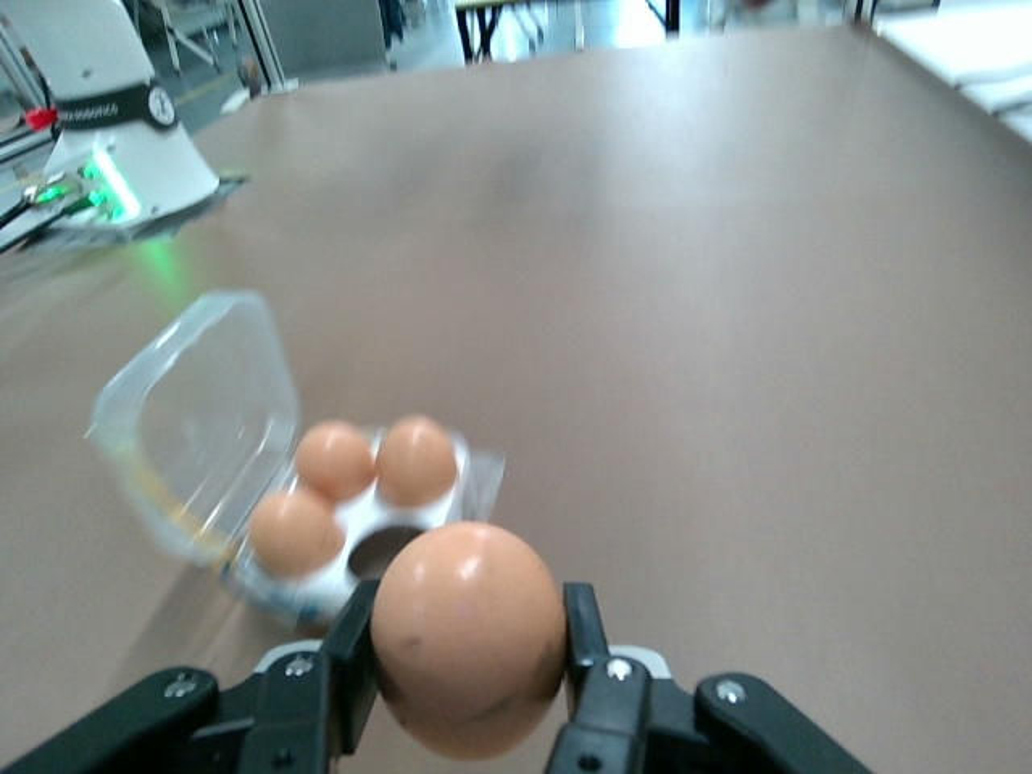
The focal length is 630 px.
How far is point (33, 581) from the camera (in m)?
0.336
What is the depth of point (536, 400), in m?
0.406
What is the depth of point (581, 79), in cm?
103.9
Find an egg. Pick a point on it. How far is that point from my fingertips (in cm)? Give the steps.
Where the fingertips would meet: at (478, 616), depth ≈ 16.4 cm
Egg: at (468, 628), depth ≈ 12.3 cm
Ahead = object depth - fingertip depth = 12.3 - 16.4 = -4.1 cm
Right of the fingertips ≈ 0.1 cm
Down from the fingertips ≈ -1.2 cm
Distance = √(ahead² + right² + down²) = √((-4.1)² + 0.1² + (-1.2)²) = 4.3 cm
